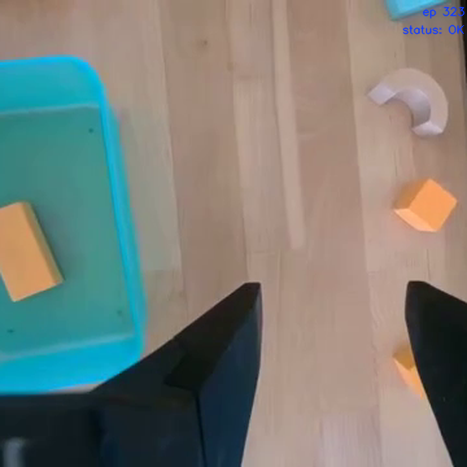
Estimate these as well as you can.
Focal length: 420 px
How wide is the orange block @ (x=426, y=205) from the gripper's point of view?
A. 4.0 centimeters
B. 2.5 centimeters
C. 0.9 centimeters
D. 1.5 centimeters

A

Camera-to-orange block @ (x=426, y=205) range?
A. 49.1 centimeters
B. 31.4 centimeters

B

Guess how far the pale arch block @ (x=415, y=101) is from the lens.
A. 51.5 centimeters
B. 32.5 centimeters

B

